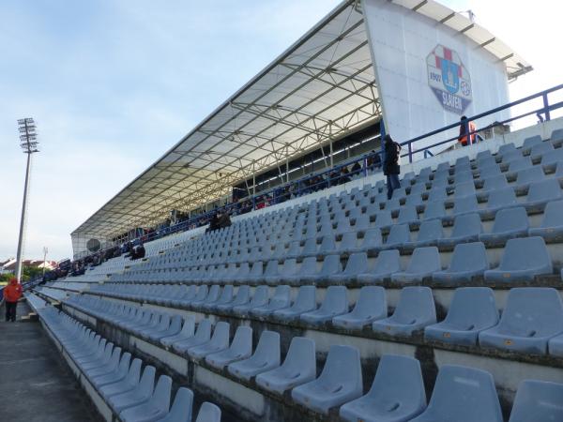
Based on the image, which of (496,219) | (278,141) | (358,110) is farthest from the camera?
(278,141)

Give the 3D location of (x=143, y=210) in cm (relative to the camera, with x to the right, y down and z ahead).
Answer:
(-1139, -4, 3244)

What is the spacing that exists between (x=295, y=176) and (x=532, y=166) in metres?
17.0

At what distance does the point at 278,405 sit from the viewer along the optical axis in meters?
2.45

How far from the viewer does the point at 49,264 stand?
71188 millimetres

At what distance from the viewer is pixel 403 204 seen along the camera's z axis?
5.99 m

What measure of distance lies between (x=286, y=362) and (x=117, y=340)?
15.0ft

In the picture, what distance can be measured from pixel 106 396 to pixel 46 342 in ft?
21.7

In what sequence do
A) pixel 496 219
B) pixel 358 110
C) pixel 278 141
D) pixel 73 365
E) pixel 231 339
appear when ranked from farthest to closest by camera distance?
pixel 278 141
pixel 358 110
pixel 73 365
pixel 231 339
pixel 496 219

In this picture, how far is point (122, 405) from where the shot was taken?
3.09m

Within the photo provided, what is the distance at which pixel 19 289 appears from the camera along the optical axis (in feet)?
41.4

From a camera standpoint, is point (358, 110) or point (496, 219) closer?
point (496, 219)

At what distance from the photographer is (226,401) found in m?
3.10

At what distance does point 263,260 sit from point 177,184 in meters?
19.9

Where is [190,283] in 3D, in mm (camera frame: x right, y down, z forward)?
(-1556, 1237, 6703)

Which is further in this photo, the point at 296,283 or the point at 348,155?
the point at 348,155

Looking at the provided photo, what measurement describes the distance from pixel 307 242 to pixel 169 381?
3.18 meters

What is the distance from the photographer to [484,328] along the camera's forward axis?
6.80ft

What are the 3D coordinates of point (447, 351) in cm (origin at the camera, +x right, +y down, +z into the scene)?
(90, 76, 213)

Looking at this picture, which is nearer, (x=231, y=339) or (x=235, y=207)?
(x=231, y=339)

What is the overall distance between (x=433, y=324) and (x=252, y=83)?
38.8ft

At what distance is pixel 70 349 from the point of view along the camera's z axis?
19.0ft

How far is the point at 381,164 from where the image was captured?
9312 millimetres
